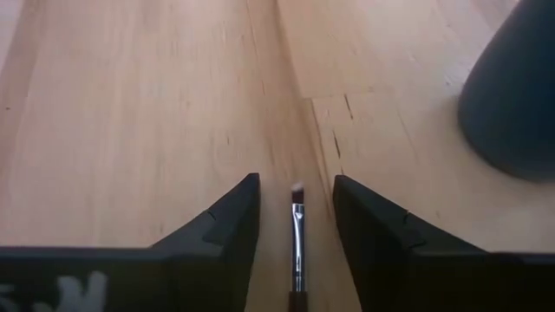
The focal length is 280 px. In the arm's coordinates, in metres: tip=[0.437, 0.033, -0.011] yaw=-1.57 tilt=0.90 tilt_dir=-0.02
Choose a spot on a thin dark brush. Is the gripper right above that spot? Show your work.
Thin dark brush: at (297, 227)
Spot straight below the gripper: (302, 204)
Gap right in the image ≈ -0.003 m
Gap up in the image ≈ -0.011 m
Image right, in the arm's axes = (cos(yaw), sin(yaw)) = (cos(-1.57), sin(-1.57)) = (0.001, -1.000)
Image up, in the arm's axes = (-sin(yaw), cos(yaw)) = (1.000, 0.001)
Move = gap right * image right + gap up * image up = -0.003 * (0.001, -1.000) + (-0.011) * (1.000, 0.001) = (-0.011, 0.003) m
Goal = tip + move = (0.437, 0.033) + (-0.011, 0.003) = (0.426, 0.036) m
Distance to move = sqrt((-0.011)^2 + 0.003^2) = 0.011 m
Lined up (within 0.02 m)? 0.011 < 0.02, so yes
